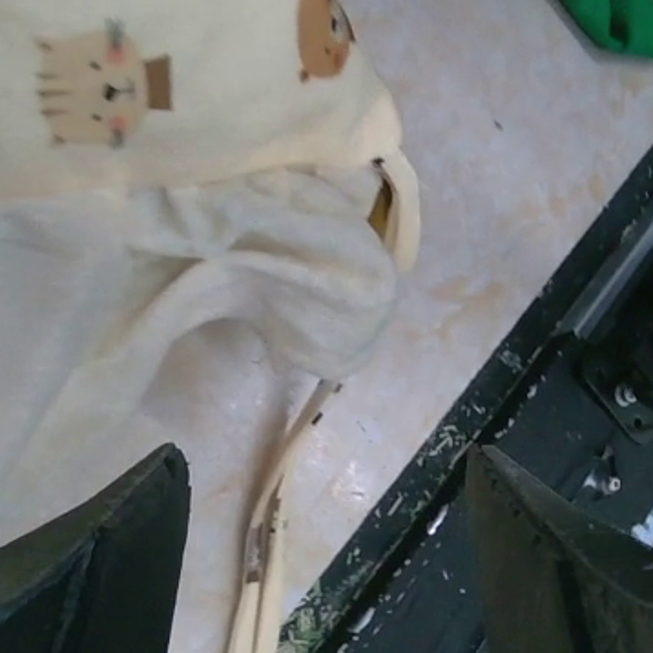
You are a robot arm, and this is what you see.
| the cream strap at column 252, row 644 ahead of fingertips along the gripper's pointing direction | 0.03 m |
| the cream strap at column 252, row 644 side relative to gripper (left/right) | left |
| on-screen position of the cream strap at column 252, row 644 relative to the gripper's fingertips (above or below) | below |
